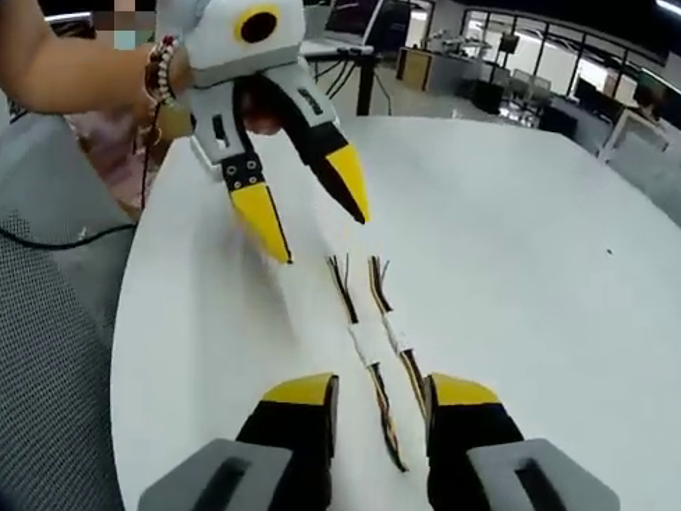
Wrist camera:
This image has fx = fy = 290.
[INFO] the point at (378, 173)/the point at (316, 307) farther from lens: The point at (378, 173).
[INFO] depth at the point at (397, 320): 21.8 cm.
[INFO] depth reading for the point at (165, 369): 17.6 cm.
[INFO] the point at (280, 45)/the point at (308, 305) closer to camera: The point at (280, 45).
[INFO] the point at (378, 173) distance from the point at (468, 359): 27.8 cm.
[INFO] the point at (468, 359) depth from viewpoint: 19.4 cm.
